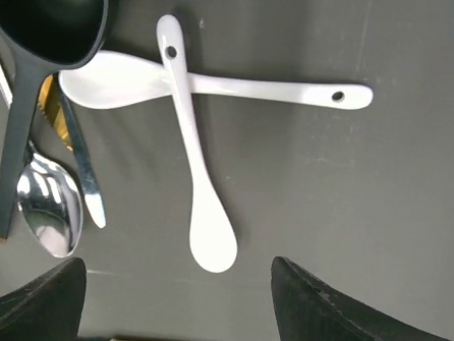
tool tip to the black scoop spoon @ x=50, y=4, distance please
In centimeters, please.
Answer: 10.9
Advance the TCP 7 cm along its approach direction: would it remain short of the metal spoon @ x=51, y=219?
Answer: no
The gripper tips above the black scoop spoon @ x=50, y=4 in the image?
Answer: no
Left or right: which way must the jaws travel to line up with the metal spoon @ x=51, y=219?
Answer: left
